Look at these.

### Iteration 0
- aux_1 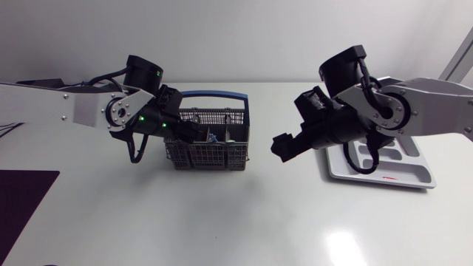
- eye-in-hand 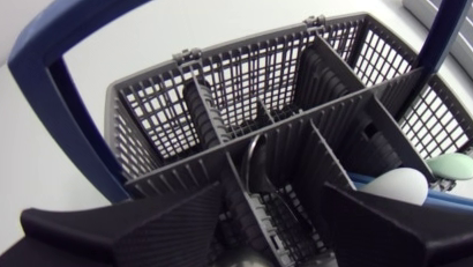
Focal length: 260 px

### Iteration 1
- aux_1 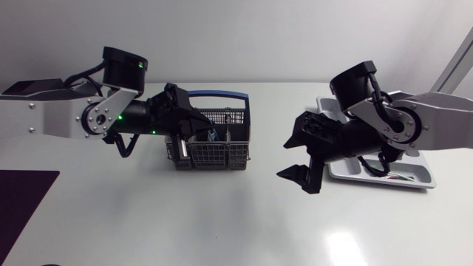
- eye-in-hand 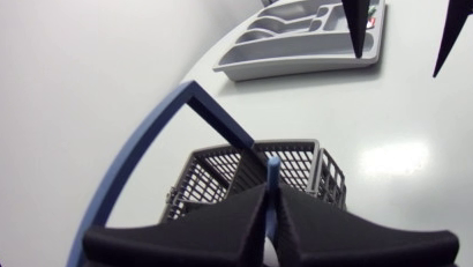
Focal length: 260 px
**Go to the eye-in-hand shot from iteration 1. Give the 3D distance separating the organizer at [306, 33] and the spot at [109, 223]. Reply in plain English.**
The real-world distance between the organizer at [306, 33] and the spot at [109, 223] is approximately 58.7 cm.

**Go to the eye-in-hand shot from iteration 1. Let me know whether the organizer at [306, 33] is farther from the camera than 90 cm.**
nope

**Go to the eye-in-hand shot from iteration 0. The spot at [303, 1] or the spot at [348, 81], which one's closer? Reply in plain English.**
Weighing the spot at [348, 81] against the spot at [303, 1] for camera distance, the nearer is the spot at [348, 81].

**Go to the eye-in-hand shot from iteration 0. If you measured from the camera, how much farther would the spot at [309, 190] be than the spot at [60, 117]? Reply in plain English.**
Behind the spot at [60, 117], at a greater camera distance, sits the spot at [309, 190], by 11.7 cm.

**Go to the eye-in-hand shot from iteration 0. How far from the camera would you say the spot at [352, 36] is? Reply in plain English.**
The spot at [352, 36] sits 20.5 cm from the camera.

